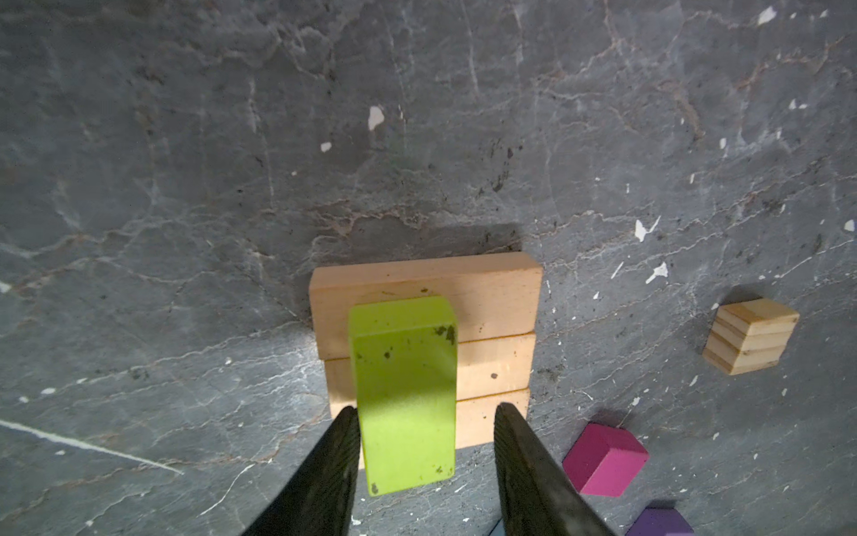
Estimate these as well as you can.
Q1. depth from camera for the lime green wood bar
No need to be exact.
A1. From the look of it, the lime green wood bar is 8 cm from the camera.

Q2. How wide is the lime green wood bar, so I know how far to open the claw? No need to be exact.
A2. For the lime green wood bar, the width is 3 cm.

Q3. wondering how long the lime green wood bar is
No need to be exact.
A3. The actual length of the lime green wood bar is close to 6 cm.

